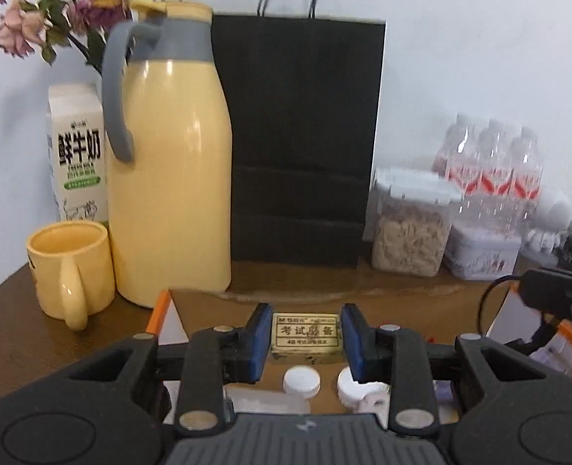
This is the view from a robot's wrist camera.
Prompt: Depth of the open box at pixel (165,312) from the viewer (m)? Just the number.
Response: 0.261

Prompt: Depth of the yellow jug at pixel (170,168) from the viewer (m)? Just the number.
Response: 0.329

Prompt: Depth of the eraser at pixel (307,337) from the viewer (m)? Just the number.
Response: 0.135

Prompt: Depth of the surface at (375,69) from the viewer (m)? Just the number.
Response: 0.409

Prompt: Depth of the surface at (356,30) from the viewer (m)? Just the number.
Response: 0.395

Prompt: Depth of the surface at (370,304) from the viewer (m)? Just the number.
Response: 0.305

